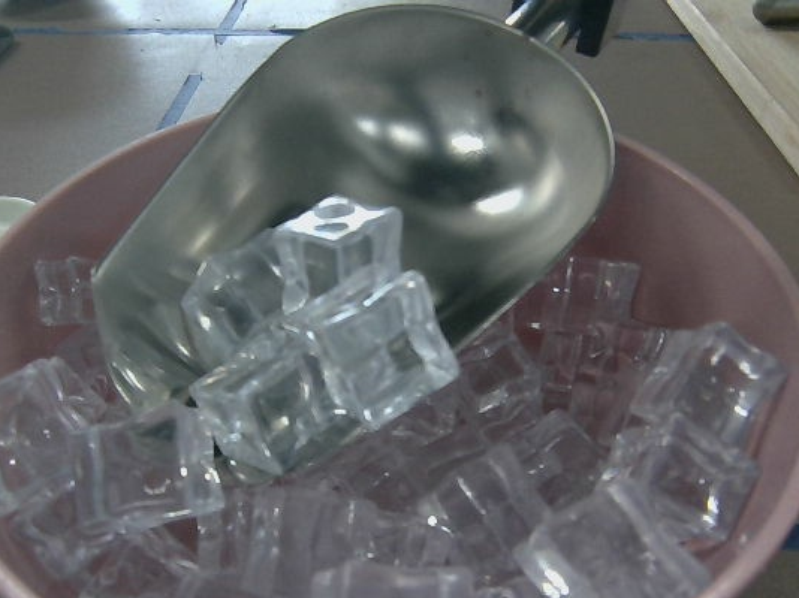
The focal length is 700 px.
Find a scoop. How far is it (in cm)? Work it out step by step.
Pixel: (443, 115)
Endpoints: (126, 233), (612, 139)
Size in the image = √((612 − 126)² + (233 − 139)²) = 495 px
True size ≈ 13.1 cm
Distance = focal length × true size ÷ size in the image = 700 × 13.1 ÷ 495 = 18.5 cm
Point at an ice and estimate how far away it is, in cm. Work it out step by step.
Pixel: (65, 295)
Endpoints: (63, 259), (67, 324)
Size in the image = √((67 − 63)² + (324 − 259)²) = 65 px
True size ≈ 1.9 cm
Distance = focal length × true size ÷ size in the image = 700 × 1.9 ÷ 65 = 20.5 cm
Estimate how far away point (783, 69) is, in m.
0.412
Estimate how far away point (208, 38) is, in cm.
51.7
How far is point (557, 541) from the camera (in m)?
0.137
